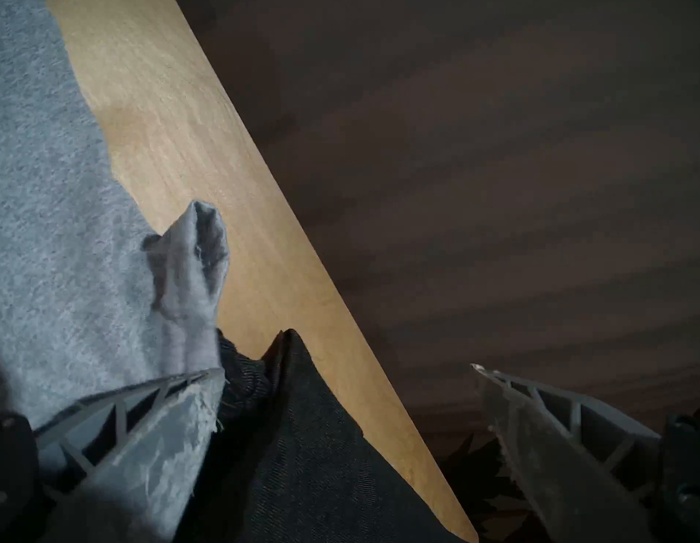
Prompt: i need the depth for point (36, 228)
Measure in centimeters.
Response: 10.7

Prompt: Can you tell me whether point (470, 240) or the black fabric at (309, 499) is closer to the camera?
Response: black fabric at (309, 499)

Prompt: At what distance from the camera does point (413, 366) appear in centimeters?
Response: 109.0

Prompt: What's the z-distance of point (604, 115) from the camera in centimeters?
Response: 59.1

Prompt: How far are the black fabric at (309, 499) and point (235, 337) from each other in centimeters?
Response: 10.0

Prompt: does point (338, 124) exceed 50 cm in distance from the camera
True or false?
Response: true

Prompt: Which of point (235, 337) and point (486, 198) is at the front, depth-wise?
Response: point (235, 337)

